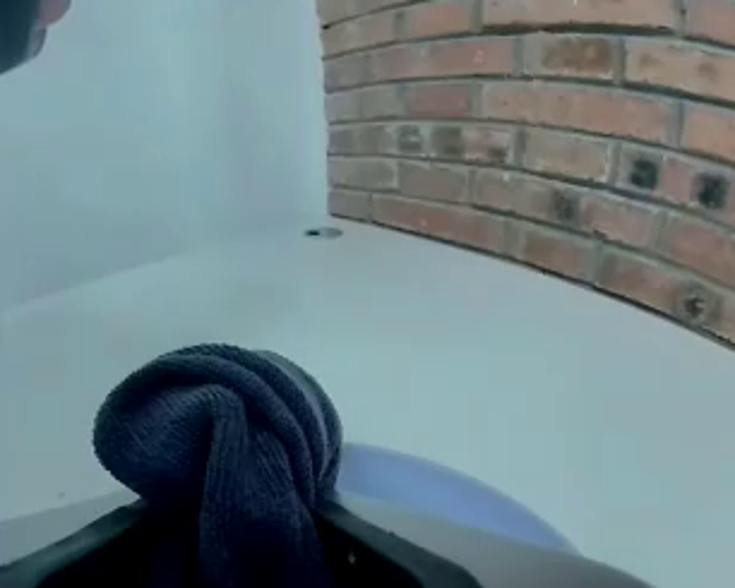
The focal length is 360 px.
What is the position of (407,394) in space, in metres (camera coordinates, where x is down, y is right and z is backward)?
(0.071, 0.030, -0.266)

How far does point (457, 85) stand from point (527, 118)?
10.6 cm

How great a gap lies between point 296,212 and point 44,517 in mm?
621

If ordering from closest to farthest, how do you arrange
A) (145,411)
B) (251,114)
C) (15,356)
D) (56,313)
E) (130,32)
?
1. (145,411)
2. (15,356)
3. (56,313)
4. (130,32)
5. (251,114)

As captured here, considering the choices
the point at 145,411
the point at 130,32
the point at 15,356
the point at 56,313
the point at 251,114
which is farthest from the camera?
the point at 251,114

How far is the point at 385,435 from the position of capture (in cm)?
22.8

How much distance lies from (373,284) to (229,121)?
0.36 meters

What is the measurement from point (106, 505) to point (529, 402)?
0.941ft

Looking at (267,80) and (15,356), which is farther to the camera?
(267,80)

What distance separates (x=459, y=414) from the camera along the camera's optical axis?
25.2cm

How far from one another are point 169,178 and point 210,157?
0.08 m

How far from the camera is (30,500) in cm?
13.0

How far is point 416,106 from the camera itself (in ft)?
1.76

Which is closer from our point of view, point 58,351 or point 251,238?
point 58,351

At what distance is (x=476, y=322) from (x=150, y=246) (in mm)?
464

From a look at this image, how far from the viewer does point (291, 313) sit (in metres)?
0.36

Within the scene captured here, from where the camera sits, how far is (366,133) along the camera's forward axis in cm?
61.1

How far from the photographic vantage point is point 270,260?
49.5cm

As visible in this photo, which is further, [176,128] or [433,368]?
[176,128]

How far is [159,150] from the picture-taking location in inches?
18.27

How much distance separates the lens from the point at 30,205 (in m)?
0.35

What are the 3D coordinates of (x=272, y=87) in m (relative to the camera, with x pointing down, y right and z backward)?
(-0.354, -0.139, -0.565)

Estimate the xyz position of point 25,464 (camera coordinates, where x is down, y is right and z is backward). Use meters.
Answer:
(0.114, -0.210, -0.148)
